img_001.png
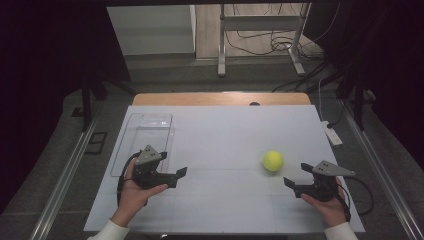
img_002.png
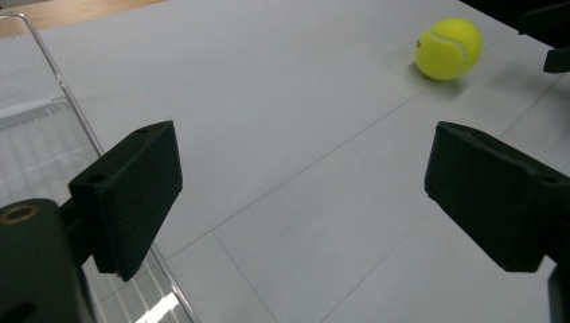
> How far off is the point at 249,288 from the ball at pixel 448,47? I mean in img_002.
12 inches
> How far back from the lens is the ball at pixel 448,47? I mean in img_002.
12 inches
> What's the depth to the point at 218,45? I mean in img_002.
13 inches
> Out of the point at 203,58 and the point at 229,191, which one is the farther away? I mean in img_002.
the point at 203,58
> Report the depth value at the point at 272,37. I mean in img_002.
14 inches
